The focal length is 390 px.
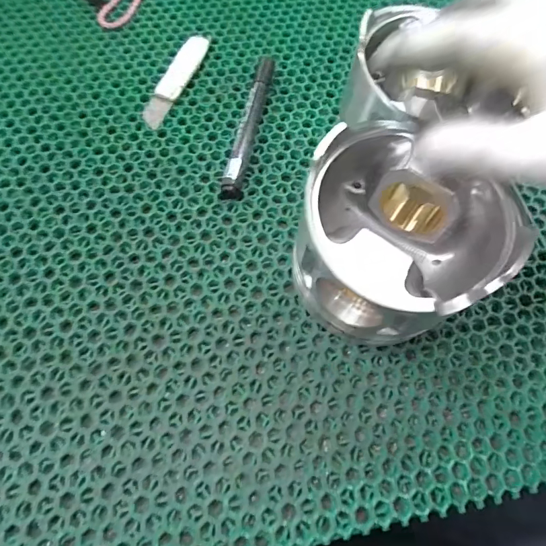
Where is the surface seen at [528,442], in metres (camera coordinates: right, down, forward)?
(0.163, 0.108, 0.246)

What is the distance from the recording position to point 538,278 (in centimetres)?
28.8

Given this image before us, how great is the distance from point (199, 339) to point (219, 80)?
0.238 m

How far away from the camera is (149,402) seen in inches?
9.77

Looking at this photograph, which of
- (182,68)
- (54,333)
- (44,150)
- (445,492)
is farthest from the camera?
(182,68)

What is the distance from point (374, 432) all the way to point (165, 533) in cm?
13.7

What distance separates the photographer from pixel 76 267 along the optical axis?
0.911ft

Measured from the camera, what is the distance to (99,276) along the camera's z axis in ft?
0.907

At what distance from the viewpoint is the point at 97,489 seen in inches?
8.96

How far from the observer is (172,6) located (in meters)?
0.384

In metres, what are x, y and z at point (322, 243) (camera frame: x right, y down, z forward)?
(0.025, -0.015, 0.196)

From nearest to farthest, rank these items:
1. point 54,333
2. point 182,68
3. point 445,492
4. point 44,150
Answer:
point 445,492 → point 54,333 → point 44,150 → point 182,68

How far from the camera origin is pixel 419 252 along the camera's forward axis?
0.254 metres

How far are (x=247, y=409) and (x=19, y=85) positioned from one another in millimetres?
339

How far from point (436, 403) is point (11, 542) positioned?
26.3 cm

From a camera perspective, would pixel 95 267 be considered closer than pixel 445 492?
No

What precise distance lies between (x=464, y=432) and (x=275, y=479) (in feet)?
0.408

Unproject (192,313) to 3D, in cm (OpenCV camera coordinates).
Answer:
(-5.6, 2.8, 27.0)

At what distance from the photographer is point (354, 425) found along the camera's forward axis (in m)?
0.246

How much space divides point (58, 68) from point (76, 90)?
3.3cm

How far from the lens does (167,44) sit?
1.201 feet

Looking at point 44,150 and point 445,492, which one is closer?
point 445,492

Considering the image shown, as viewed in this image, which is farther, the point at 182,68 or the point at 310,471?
the point at 182,68
